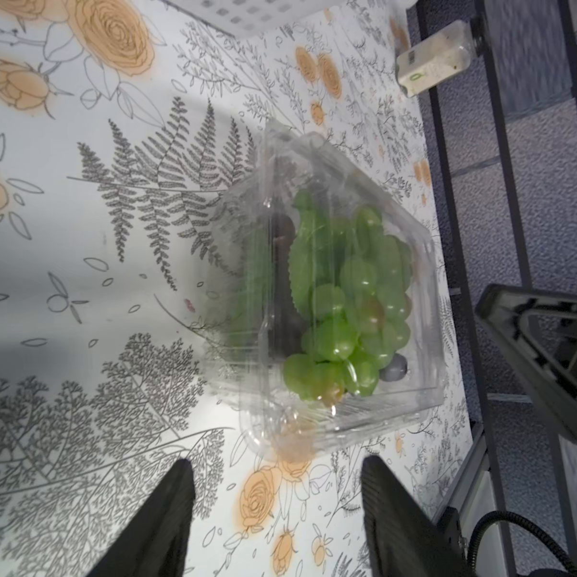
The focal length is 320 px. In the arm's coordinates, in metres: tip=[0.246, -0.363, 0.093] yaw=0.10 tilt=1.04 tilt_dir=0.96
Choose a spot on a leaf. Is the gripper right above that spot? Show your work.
Leaf: at (62, 44)
Where the gripper would land: (273, 470)
Offset right in the picture ≈ -0.056 m
Offset up in the picture ≈ 0.152 m
Picture right, in the arm's axes = (cos(yaw), sin(yaw)) = (cos(0.10), sin(0.10)) = (0.995, 0.100)
Picture up, in the arm's axes = (-sin(yaw), cos(yaw)) = (-0.100, 0.995)
Move = offset right · picture right + offset up · picture up = -0.056 · (0.995, 0.100) + 0.152 · (-0.100, 0.995) = (-0.071, 0.146) m
New position = tip + move = (0.246, -0.363) + (-0.071, 0.146) = (0.175, -0.217) m
Distance to move = √((-0.071)² + 0.146²) = 0.162 m
Lined up (within 0.02 m)? 0.162 ≥ 0.02, so no
